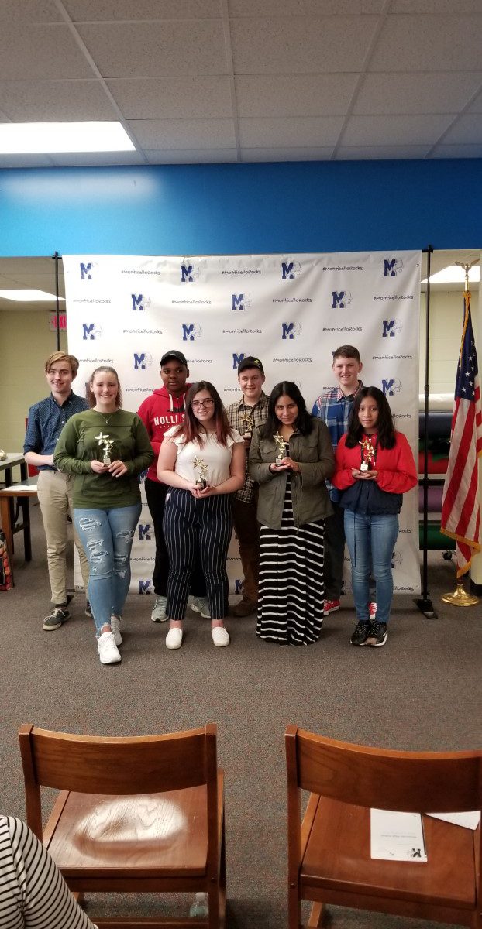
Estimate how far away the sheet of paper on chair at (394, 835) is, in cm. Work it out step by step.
Endpoints: (370, 836), (424, 836)
Physical size ≈ 13.1 cm
Size in pixels = 424 − 370 = 54 px
Focal length ≈ 620 px
Depth = focal length × physical size ÷ size in pixels = 620 × 13.1 ÷ 54 = 150.4 cm
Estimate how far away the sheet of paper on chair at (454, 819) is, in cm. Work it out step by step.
Endpoints: (426, 814), (480, 812)
Physical size ≈ 13.8 cm
Size in pixels = √((480 − 426)² + (814 − 812)²) = 54 px
Depth = focal length × physical size ÷ size in pixels = 620 × 13.8 ÷ 54 = 158.4 cm
